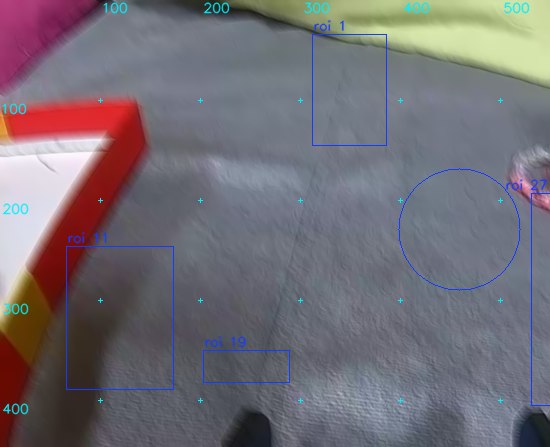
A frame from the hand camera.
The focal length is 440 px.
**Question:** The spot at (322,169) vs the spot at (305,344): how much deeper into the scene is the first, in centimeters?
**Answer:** 7.6 centimeters

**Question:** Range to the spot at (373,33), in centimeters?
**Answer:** 37.2 centimeters

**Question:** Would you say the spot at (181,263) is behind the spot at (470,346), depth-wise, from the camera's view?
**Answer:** yes

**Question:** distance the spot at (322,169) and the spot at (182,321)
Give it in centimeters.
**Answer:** 11.1 centimeters

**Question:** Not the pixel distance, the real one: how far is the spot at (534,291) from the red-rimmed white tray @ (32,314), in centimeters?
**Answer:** 21.1 centimeters

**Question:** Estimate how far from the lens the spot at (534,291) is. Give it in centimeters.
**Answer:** 16.9 centimeters

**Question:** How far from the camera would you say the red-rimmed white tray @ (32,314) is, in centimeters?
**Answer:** 14.9 centimeters

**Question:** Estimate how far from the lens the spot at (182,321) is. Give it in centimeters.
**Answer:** 16.7 centimeters

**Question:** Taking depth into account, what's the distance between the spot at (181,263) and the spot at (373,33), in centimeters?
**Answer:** 29.3 centimeters

